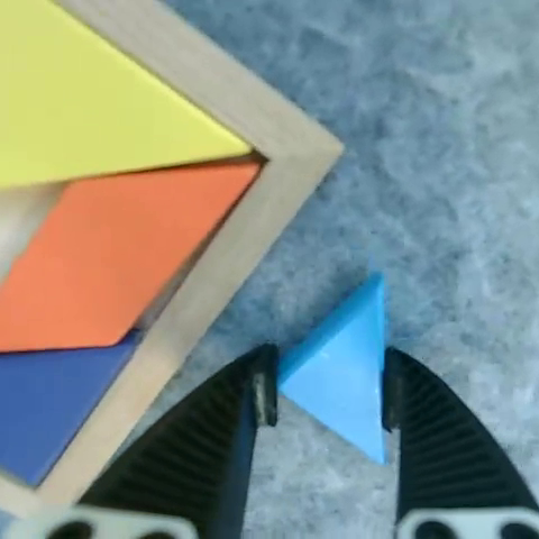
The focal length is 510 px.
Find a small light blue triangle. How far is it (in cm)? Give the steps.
Location: (341, 365)
Edges: (279, 368), (383, 368)
Apparent size = 383 - 279 = 104 px
True size ≈ 2.3 cm
Depth = focal length * true size / apparent size = 510 * 2.3 / 104 = 11.3 cm
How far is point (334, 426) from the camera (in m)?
0.112
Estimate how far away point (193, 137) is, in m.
0.090
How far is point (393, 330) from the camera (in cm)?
11.4
